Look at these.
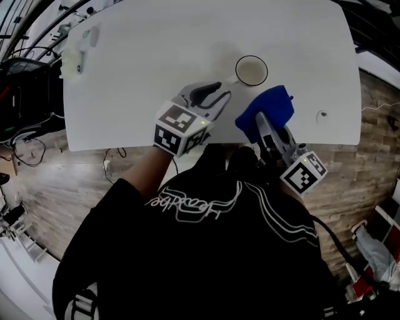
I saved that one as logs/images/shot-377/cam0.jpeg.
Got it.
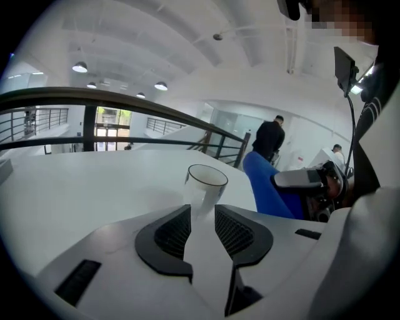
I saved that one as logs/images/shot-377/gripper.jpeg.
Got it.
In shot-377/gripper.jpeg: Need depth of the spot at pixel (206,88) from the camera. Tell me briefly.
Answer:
3.29 metres from the camera.
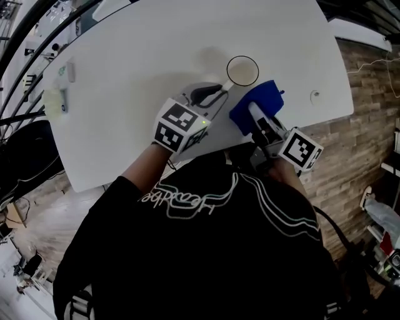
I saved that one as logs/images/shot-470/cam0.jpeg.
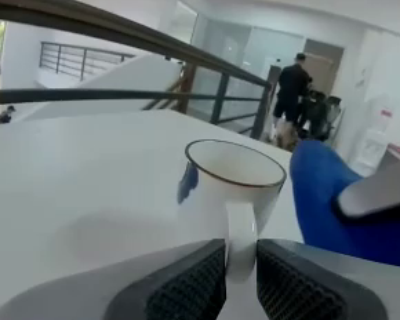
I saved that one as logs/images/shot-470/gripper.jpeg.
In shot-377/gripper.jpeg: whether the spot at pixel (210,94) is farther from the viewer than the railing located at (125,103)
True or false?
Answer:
true
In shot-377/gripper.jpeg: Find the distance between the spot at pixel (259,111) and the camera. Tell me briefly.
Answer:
About 3.32 metres.
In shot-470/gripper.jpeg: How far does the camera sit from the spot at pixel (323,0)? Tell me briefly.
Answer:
2.03 metres.
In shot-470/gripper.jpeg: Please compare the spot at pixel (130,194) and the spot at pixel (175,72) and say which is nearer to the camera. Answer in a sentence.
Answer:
The spot at pixel (130,194) is nearer.
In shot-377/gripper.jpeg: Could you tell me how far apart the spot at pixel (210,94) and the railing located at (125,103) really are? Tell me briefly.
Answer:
About 3.74 metres apart.
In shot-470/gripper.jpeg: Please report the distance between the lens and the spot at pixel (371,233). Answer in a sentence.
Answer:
The spot at pixel (371,233) sits about 0.10 metres away.
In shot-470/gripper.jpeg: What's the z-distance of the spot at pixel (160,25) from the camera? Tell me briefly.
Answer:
3.54 metres from the camera.
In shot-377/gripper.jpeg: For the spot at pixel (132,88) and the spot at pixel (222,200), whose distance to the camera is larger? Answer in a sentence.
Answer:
The spot at pixel (132,88) is farther.
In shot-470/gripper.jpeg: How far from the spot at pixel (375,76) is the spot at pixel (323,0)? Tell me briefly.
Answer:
Just about 1.28 metres.
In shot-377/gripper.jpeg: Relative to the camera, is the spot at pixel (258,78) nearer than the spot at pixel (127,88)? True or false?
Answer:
true
